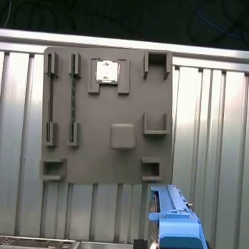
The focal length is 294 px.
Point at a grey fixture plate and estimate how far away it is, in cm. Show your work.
Position in the image: (109, 116)
Edge pixels: (106, 184), (107, 49)
Size in pixels = sqrt((107 - 106)**2 + (184 - 49)**2) = 135 px
Physical size ~ 21.3 cm
Depth = focal length * physical size / size in pixels = 294 * 21.3 / 135 = 46.4 cm
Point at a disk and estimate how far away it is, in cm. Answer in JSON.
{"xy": [175, 241], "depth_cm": 11.4}
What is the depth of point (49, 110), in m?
0.450
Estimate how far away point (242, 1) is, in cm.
128.2
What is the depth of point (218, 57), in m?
0.483
